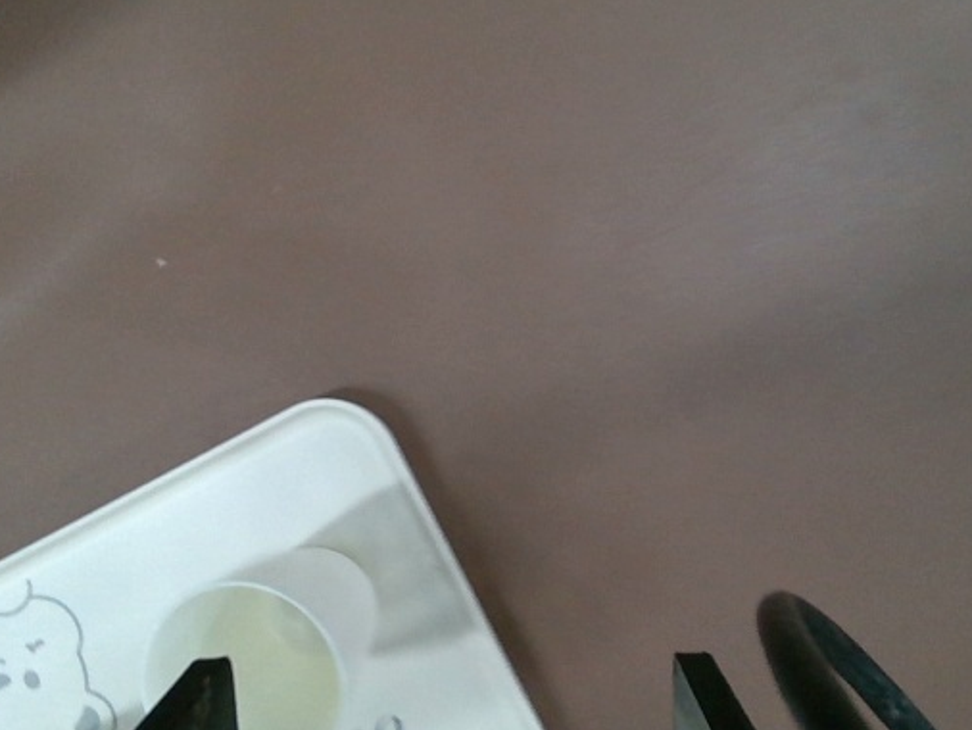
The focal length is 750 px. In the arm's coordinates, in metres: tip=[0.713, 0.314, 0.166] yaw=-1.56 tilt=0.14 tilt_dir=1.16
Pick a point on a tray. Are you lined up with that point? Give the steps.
Tray: pixel (95, 604)
Going straight down, the gripper lands at: (523, 507)
Gap right in the image ≈ -0.206 m
Gap up in the image ≈ -0.050 m
Image right, in the arm's axes = (cos(yaw), sin(yaw)) = (cos(-1.56), sin(-1.56)) = (0.011, -1.000)
Image up, in the arm's axes = (-sin(yaw), cos(yaw)) = (1.000, 0.011)
Move = gap right * image right + gap up * image up = -0.206 * (0.011, -1.000) + (-0.050) * (1.000, 0.011) = (-0.052, 0.205) m
Target = tip + move = (0.713, 0.314) + (-0.052, 0.205) = (0.661, 0.519) m
Length of the move = sqrt((-0.052)^2 + 0.205^2) = 0.211 m
Lined up (within 0.02 m)? 0.211 >= 0.02, so no
